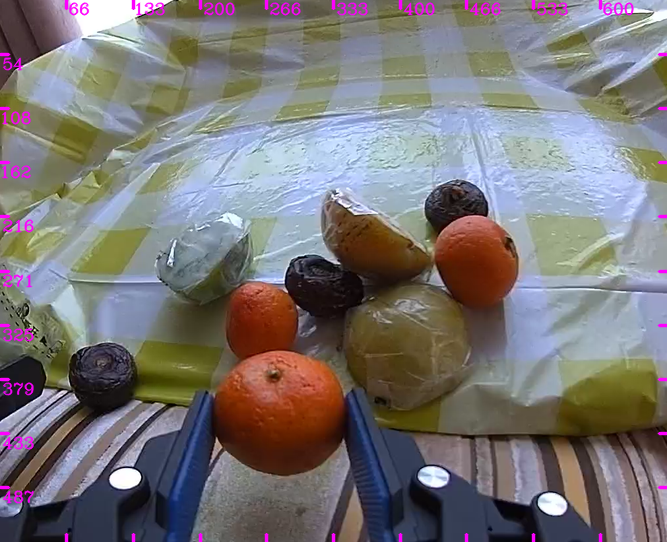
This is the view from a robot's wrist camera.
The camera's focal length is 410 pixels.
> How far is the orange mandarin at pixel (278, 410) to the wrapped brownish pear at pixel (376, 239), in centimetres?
9.7 centimetres.
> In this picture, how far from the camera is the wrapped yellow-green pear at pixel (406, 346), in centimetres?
16.3 centimetres.
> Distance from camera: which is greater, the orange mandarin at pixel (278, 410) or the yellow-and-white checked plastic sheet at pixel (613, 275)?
The yellow-and-white checked plastic sheet.
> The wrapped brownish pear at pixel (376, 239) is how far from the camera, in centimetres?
17.9 centimetres.
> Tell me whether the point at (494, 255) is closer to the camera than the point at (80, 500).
No.
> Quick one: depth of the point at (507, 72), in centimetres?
42.6 centimetres.
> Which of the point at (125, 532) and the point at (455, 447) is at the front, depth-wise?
The point at (125, 532).
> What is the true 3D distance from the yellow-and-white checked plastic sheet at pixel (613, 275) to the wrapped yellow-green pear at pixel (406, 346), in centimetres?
14.0 centimetres.
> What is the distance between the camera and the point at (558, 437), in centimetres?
15.3 centimetres.
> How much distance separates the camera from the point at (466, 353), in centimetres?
17.0 centimetres.
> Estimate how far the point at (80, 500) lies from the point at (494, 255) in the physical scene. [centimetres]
17.6 centimetres.
